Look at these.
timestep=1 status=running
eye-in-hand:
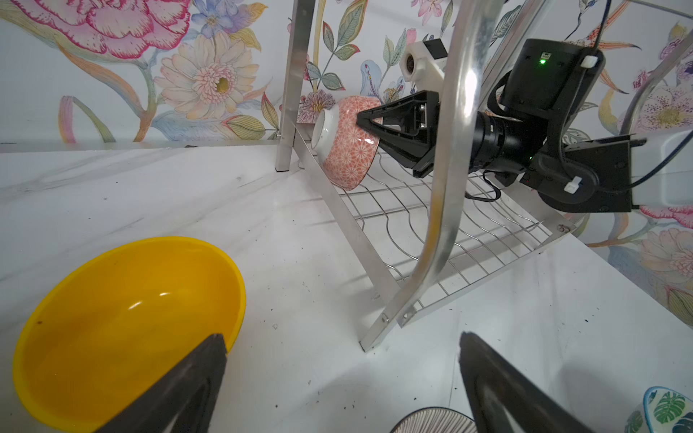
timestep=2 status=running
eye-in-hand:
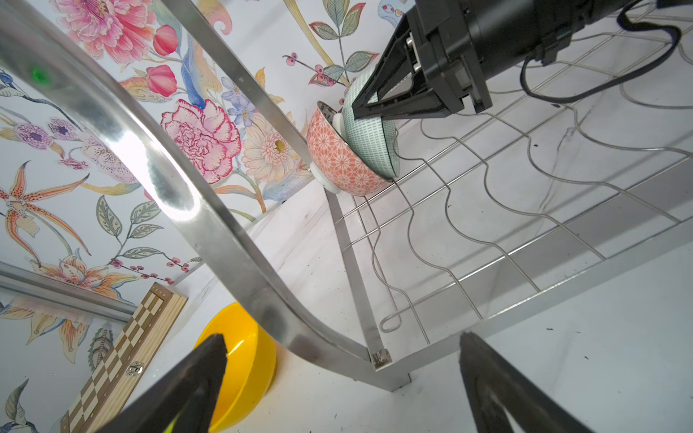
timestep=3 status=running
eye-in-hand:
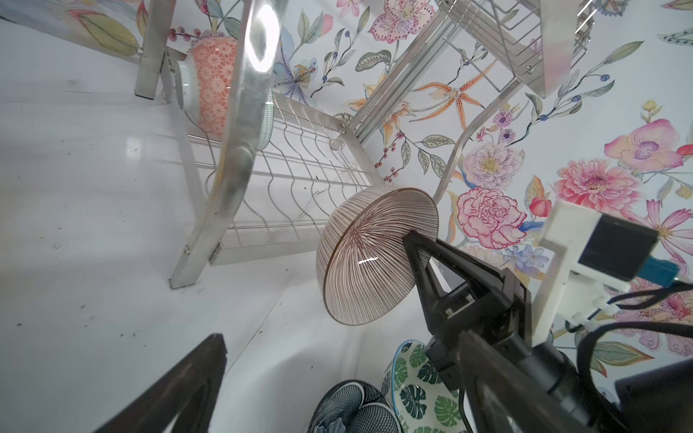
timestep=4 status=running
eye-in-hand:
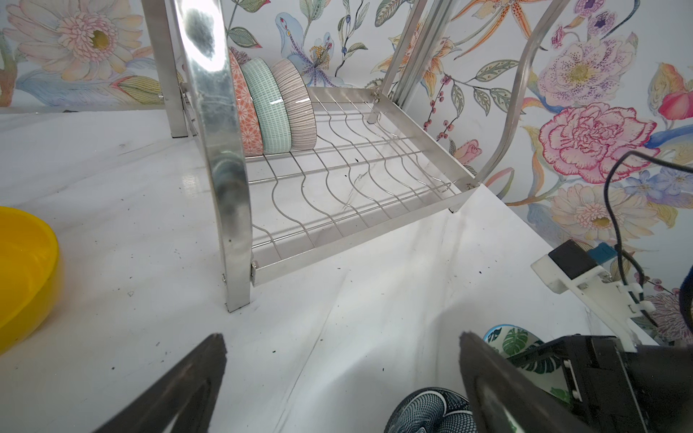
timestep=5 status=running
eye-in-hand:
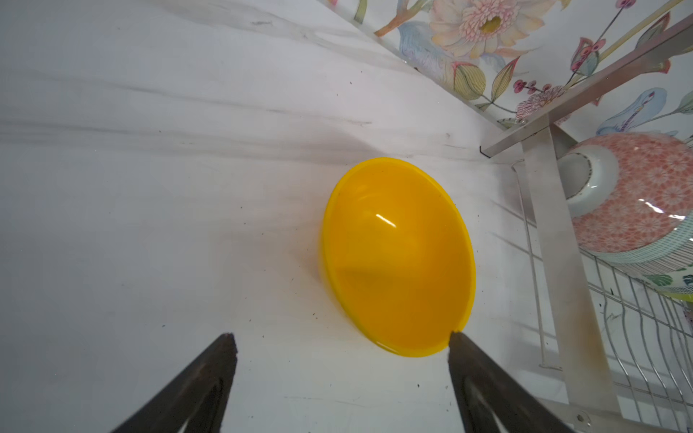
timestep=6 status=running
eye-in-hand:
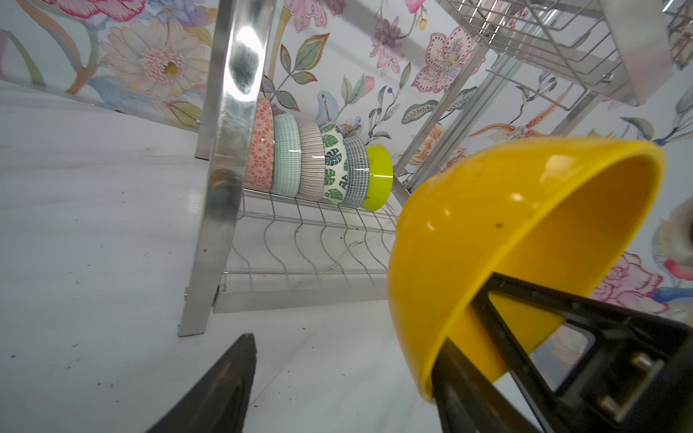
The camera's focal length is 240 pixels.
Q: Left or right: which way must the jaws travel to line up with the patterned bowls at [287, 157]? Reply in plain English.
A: The patterned bowls at [287, 157] are positioned to the gripper's left.
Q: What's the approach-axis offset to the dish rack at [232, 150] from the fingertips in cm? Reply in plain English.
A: The forward distance from the fingertips along the approach axis to the dish rack at [232, 150] is 8 centimetres.
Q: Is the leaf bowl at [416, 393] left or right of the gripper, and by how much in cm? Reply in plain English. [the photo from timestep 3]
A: The TCP must translate sideways to align with the leaf bowl at [416, 393], by 10 centimetres to the right.
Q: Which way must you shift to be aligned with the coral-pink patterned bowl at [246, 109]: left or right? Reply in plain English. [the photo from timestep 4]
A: Relative to the end effector, the coral-pink patterned bowl at [246, 109] falls on the left.
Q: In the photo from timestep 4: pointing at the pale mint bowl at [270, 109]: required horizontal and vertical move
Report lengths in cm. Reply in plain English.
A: Depth aside, aligning with the pale mint bowl at [270, 109] needs a move of 8 centimetres to the left and 6 centimetres up.
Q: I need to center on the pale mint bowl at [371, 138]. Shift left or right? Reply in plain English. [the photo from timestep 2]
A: To reach the pale mint bowl at [371, 138], the hand has to go right.
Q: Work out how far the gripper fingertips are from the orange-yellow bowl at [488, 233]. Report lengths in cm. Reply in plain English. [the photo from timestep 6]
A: From the end effector fingertips to the orange-yellow bowl at [488, 233] it is 7 centimetres.
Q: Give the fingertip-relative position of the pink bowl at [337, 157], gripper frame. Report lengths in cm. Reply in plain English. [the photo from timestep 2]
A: The end effector reaches the pink bowl at [337, 157] with its fingertips after moving 0 centimetres to the left, 3 centimetres up and 17 centimetres forward.
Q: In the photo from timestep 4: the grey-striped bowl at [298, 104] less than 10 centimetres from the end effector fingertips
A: No
